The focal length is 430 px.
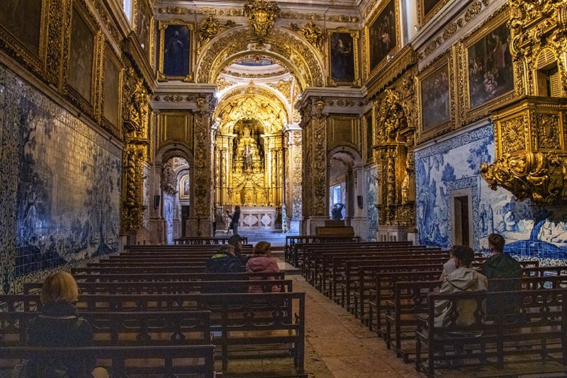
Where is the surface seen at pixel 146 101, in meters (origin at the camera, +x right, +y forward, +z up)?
(-5.21, 16.28, 3.34)

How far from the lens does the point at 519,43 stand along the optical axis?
26.8 ft

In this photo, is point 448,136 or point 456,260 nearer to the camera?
point 456,260

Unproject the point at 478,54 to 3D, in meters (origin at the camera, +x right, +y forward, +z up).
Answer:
(4.86, 10.70, 3.34)

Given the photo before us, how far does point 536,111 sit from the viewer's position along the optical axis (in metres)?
7.40

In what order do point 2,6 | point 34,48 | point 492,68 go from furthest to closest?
point 492,68, point 34,48, point 2,6

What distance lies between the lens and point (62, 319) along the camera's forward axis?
8.89 feet

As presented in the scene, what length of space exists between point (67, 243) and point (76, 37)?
4190 mm

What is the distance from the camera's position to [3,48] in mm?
5613

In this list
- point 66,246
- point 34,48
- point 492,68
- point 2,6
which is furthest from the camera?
point 492,68

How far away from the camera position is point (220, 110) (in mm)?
29094

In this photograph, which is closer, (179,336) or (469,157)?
(179,336)

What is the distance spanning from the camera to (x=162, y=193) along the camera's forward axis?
1969 cm

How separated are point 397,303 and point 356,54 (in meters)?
16.5

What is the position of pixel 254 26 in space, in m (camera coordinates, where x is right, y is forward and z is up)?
(-1.28, 18.69, 7.08)

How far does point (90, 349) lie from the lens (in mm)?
2502

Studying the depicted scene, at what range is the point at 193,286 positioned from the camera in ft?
17.2

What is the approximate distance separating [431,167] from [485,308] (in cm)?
917

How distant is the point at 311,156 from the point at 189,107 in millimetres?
5786

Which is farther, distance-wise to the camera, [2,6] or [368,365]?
[2,6]

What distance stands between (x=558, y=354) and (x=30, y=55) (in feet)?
26.5

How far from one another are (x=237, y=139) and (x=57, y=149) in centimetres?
2456

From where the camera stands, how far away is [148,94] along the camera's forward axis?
17.3m
